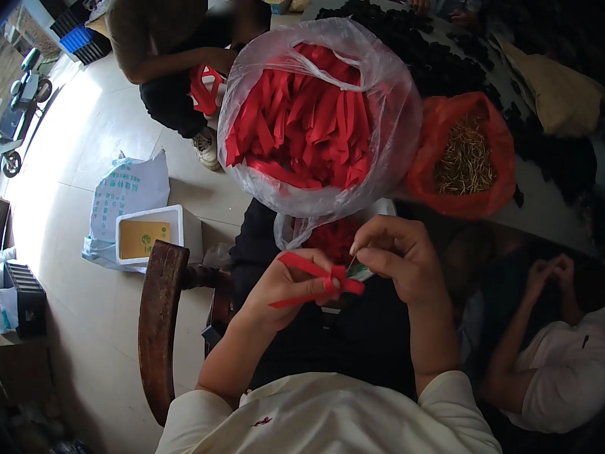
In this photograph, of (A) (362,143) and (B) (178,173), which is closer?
(A) (362,143)

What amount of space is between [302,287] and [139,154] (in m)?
1.255

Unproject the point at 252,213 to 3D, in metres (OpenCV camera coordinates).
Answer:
(-0.131, -0.035, 0.602)

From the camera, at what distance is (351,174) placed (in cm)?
29.5

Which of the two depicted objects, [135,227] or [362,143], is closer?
[362,143]

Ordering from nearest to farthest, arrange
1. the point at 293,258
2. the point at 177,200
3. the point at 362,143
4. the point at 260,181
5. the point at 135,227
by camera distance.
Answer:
the point at 293,258, the point at 362,143, the point at 260,181, the point at 135,227, the point at 177,200

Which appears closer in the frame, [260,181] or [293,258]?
[293,258]

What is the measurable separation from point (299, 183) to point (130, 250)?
29.08 inches

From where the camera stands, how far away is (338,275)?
213mm

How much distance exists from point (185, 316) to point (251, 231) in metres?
0.604

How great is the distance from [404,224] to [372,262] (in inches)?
1.79

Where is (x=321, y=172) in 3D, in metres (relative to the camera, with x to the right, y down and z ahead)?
(0.027, -0.079, 0.330)

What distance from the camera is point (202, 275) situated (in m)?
0.513

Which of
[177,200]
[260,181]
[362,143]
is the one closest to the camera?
[362,143]

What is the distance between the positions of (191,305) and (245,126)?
0.883 metres

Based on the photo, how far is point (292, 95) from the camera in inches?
12.37

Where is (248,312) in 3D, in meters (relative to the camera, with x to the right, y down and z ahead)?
(-0.057, 0.091, 0.232)

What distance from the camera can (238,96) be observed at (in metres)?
0.342

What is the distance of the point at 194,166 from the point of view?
3.144ft

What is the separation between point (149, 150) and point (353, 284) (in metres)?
1.248

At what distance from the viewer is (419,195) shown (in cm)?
30.0

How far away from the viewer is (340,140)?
0.985 feet

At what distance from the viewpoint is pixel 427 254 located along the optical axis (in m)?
0.188
